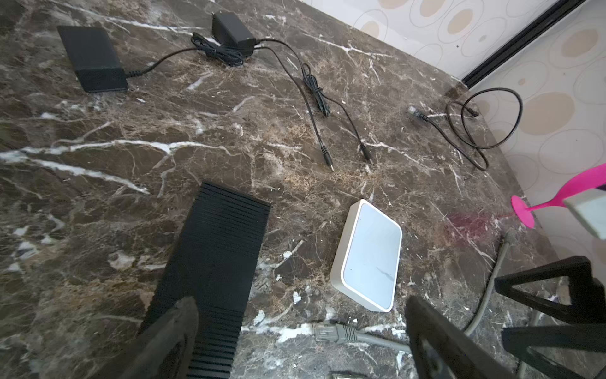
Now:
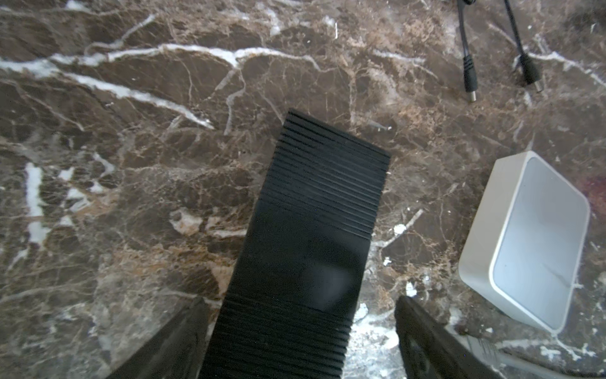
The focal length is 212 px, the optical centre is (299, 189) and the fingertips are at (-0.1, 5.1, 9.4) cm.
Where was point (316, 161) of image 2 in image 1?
[220, 211]
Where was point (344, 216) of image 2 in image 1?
[239, 244]
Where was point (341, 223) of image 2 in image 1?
[237, 248]
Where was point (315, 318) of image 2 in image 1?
[215, 313]
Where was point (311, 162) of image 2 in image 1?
[217, 211]
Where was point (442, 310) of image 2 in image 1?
[320, 309]
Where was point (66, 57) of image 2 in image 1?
[35, 149]
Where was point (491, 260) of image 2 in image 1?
[342, 266]
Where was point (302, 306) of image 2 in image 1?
[206, 305]
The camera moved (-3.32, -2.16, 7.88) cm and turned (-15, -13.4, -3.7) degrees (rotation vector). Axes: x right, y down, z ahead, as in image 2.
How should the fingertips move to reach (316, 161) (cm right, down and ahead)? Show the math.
In image 1: (220, 211)
Lens distortion: small
Without the rotation = (220, 211) rotated by (15, 13.4, 3.7) degrees = (273, 152)
Shift in x = 273 − 316 = -43 px
Pixels from centre = 273 − 299 = -26 px
Depth = (focal length × move right − pixels from centre × move ahead) ÷ shift = (212 × (-3.32) − (-26) × 7.88) ÷ (-43) = (-703.84 − (-204.88)) ÷ (-43) = -498.96 ÷ (-43) = 11.6 cm
Right of the camera = (x − centre x) × depth ÷ focal length = (316 − 299) × 11.6 ÷ 212 = 0.9 cm
Down from the camera = (y − centre y) × depth ÷ focal length = (161 − 189) × 11.6 ÷ 212 = -1.5 cm
Offset = (right, down, depth) − fingertips = (0.9, -1.5, 11.6) − (-0.1, 5.1, 9.4) = (1.0, -6.6, 2.2) cm
Between the fingers? no
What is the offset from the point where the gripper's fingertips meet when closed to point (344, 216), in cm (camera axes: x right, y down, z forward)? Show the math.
In image 1: (239, 244)
Lens distortion: small
Without the rotation = (239, 244) rotated by (15, 13.4, 3.7) degrees = (290, 184)
Shift in x = 290 − 344 = -54 px
Pixels from centre = 290 − 299 = -9 px
Depth = (focal length × move right − pixels from centre × move ahead) ÷ shift = (212 × (-3.32) − (-9) × 7.88) ÷ (-54) = (-703.84 − (-70.92)) ÷ (-54) = -632.92 ÷ (-54) = 11.7 cm
Right of the camera = (x − centre x) × depth ÷ focal length = (344 − 299) × 11.7 ÷ 212 = 2.5 cm
Down from the camera = (y − centre y) × depth ÷ focal length = (216 − 189) × 11.7 ÷ 212 = 1.5 cm
Offset = (right, down, depth) − fingertips = (2.5, 1.5, 11.7) − (-0.1, 5.1, 9.4) = (2.6, -3.6, 2.3) cm
Between the fingers? no
